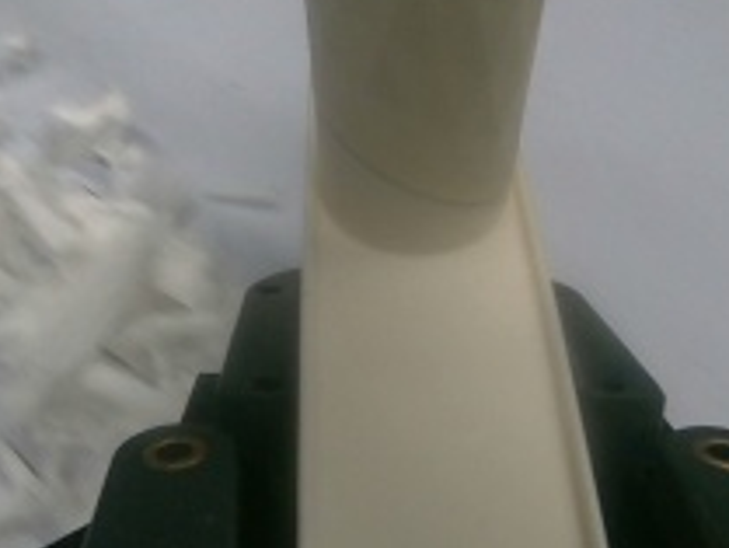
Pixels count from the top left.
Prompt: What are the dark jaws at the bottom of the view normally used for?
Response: They are normally used for gripping and holding objects.

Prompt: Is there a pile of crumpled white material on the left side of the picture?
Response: Yes, a heap of whitish, crumpled-looking material is on the left.

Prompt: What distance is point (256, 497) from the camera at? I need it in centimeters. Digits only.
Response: 7.7

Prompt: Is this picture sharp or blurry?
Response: It is rather blurry, with soft edges and little fine detail.

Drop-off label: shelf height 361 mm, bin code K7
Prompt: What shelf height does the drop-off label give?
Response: The label gives a shelf height of 361 mm.

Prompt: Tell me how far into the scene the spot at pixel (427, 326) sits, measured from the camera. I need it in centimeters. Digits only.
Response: 8.7

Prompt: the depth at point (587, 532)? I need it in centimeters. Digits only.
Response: 7.0

